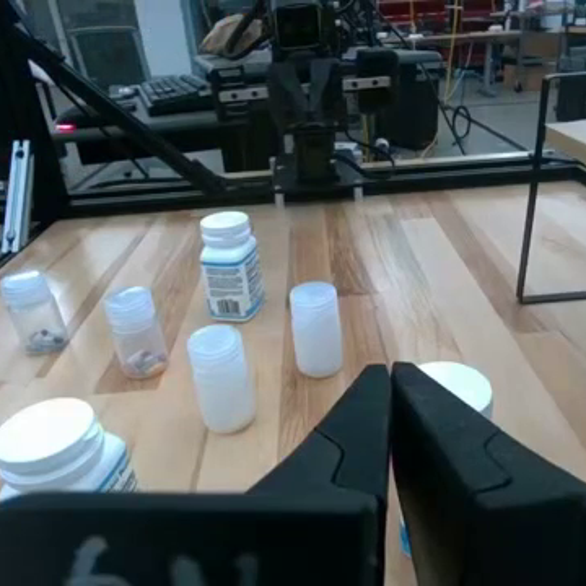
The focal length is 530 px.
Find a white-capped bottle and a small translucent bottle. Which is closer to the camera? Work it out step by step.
White-capped bottle: at (230, 267), depth ≈ 42.2 cm
Small translucent bottle: at (132, 316), depth ≈ 35.8 cm
Comparison: 35.8 < 42.2
Answer: small translucent bottle
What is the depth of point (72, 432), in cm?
21.0
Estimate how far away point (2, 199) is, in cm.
77.7
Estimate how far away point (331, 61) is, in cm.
50.0
